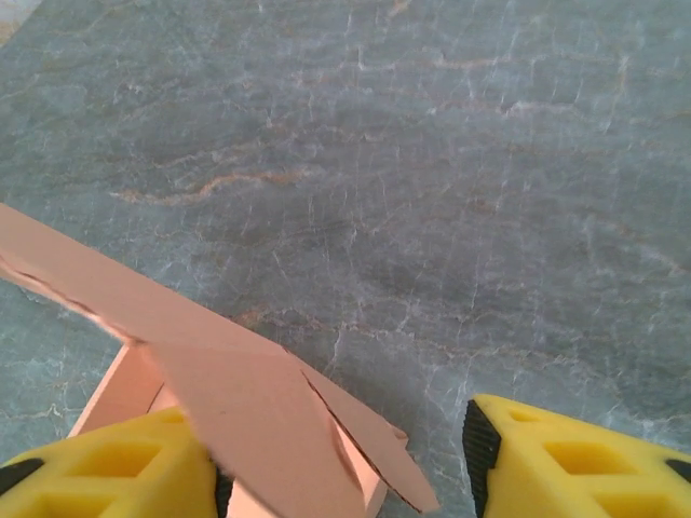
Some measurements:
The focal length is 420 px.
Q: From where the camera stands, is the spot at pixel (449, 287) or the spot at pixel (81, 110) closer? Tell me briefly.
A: The spot at pixel (449, 287).
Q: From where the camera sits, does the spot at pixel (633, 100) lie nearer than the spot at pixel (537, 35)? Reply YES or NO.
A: YES
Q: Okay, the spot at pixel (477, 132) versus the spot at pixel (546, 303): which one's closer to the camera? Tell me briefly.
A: The spot at pixel (546, 303) is the nearer one.
